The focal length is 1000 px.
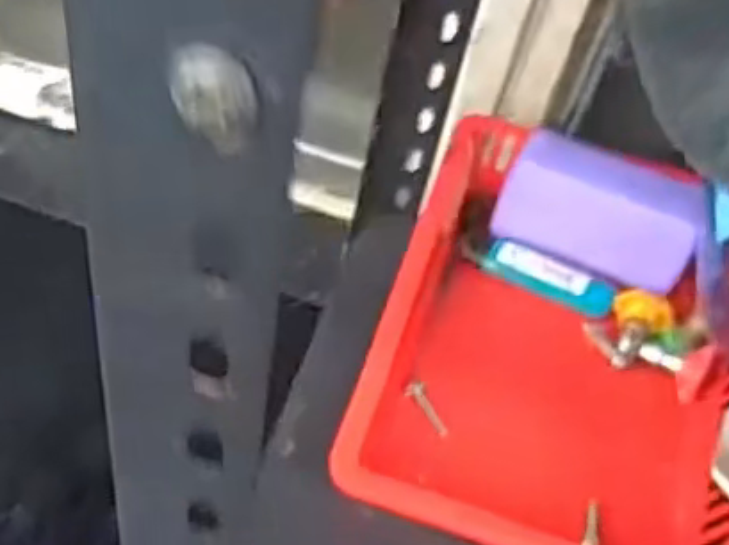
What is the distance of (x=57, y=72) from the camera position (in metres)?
0.693

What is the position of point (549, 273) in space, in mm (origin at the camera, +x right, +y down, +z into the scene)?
(88, 2, 498)

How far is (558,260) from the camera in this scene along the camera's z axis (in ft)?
1.641

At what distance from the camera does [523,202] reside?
0.501 metres

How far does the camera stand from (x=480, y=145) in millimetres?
533

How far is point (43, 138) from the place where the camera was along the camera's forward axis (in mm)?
697

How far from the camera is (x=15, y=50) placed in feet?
2.263

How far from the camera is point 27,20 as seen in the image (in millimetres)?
676

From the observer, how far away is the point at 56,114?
0.695 metres

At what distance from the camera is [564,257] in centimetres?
50.1
